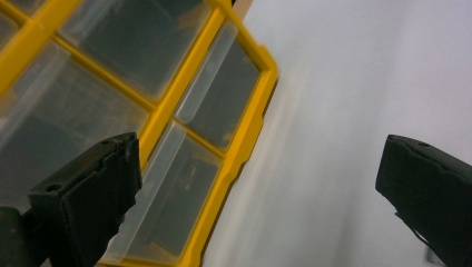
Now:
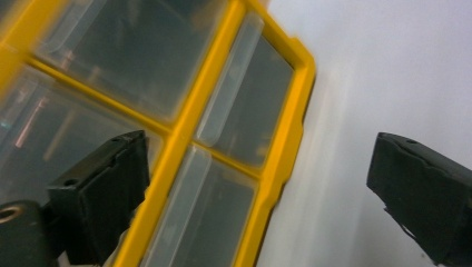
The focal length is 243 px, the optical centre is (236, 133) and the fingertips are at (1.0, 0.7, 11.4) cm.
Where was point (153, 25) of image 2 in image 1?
[147, 20]
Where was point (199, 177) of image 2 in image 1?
[175, 148]
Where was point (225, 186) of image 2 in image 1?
[195, 159]
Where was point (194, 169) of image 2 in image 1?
[171, 141]
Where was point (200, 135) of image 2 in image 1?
[179, 113]
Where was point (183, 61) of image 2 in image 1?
[169, 53]
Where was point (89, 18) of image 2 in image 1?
[103, 10]
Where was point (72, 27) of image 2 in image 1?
[91, 15]
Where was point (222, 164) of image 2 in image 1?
[194, 140]
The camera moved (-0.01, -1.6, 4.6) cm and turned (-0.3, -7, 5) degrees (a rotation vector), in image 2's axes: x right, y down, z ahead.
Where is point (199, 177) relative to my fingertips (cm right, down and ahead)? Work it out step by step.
Match in image 1: (175, 148)
Lens distortion: small
Corrected for the turn = (175, 148) rotated by (0.3, 7, -5) degrees = (207, 150)
Parallax in y = 150 − 177 = -27 px
Pixels from centre = 150 − 133 = 17 px
Depth = (focal length × move down − pixels from centre × move ahead) / parallax = (243 × (-1.6) − 17 × 4.6) / (-27) = (-388.8 − 78.2) / (-27) = -467 / (-27) = 17.3 cm
Right of the camera = (x − centre x) × depth / focal length = (199 − 236) × 17.3 / 243 = -2.6 cm
Down from the camera = (y − centre y) × depth / focal length = (177 − 133) × 17.3 / 243 = 3.1 cm
Offset = (right, down, depth) − fingertips = (-2.6, 3.1, 17.3) − (1.0, 0.7, 11.4) = (-3.6, 2.4, 5.9) cm
Between the fingers? no
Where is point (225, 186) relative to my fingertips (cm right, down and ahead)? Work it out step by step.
Match in image 1: (195, 159)
Lens distortion: small
Corrected for the turn = (195, 159) rotated by (0.3, 7, -5) degrees = (227, 160)
Parallax in y = 160 − 186 = -26 px
Pixels from centre = 160 − 133 = 27 px
Depth = (focal length × move down − pixels from centre × move ahead) / parallax = (243 × (-1.6) − 27 × 4.6) / (-26) = (-388.8 − 124.2) / (-26) = -513 / (-26) = 19.7 cm
Right of the camera = (x − centre x) × depth / focal length = (225 − 236) × 19.7 / 243 = -0.9 cm
Down from the camera = (y − centre y) × depth / focal length = (186 − 133) × 19.7 / 243 = 4.3 cm
Offset = (right, down, depth) − fingertips = (-0.9, 4.3, 19.7) − (1.0, 0.7, 11.4) = (-1.9, 3.6, 8.3) cm
Between the fingers? no
